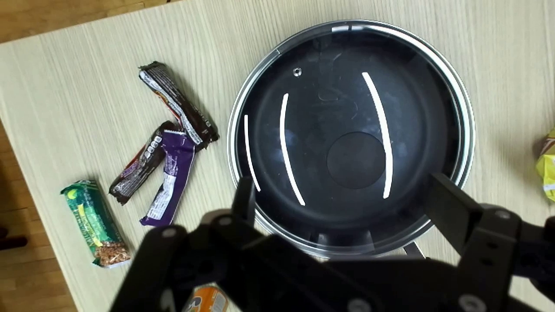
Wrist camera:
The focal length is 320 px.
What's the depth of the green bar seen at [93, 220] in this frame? 44.3 centimetres
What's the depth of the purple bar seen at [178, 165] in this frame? 41.6 centimetres
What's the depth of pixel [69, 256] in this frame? 48.5 centimetres
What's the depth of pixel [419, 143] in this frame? 41.5 centimetres
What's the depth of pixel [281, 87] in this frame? 40.6 centimetres
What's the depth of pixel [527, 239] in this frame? 10.6 centimetres
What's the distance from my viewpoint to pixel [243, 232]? 10.6 centimetres
